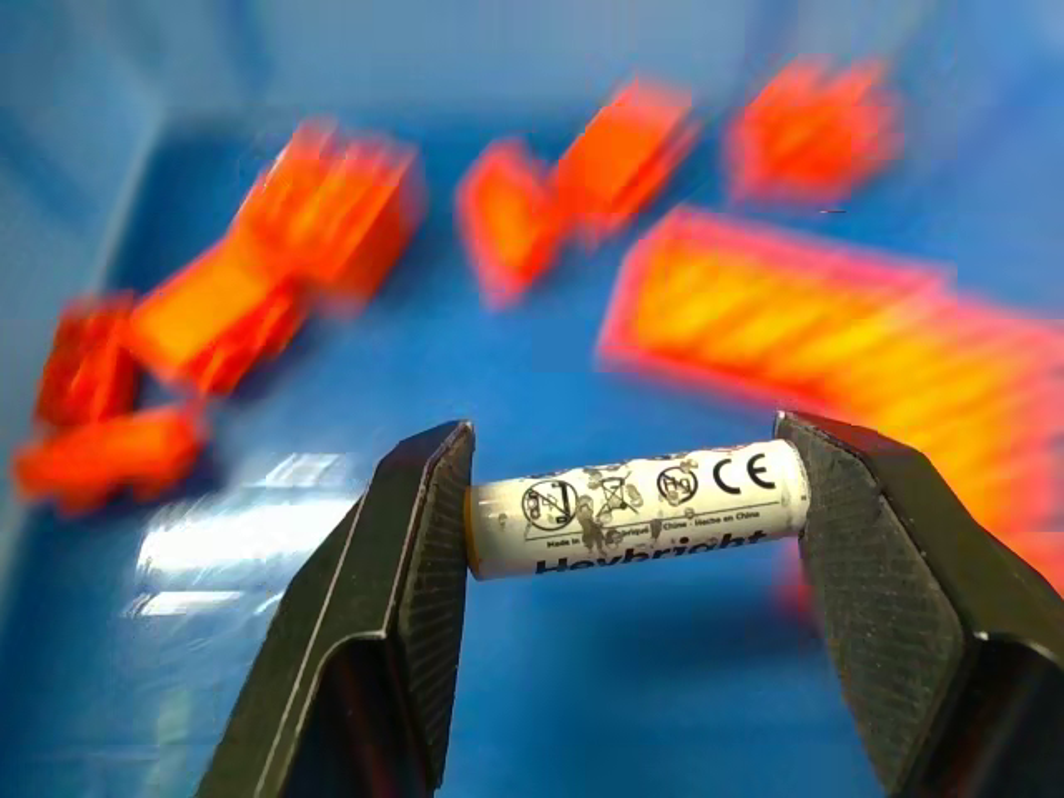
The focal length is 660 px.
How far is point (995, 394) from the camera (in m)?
0.139
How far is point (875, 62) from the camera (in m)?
0.187
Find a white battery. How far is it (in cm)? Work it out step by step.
Location: (642, 506)
Opposite edges: (630, 461), (644, 558)
Size in the image = sqrt((644 - 630)^2 + (558 - 461)^2) = 98 px
Actual size ≈ 1.4 cm
Distance = focal length * actual size / size in the image = 660 * 1.4 / 98 = 9.4 cm
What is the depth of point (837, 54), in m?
0.181
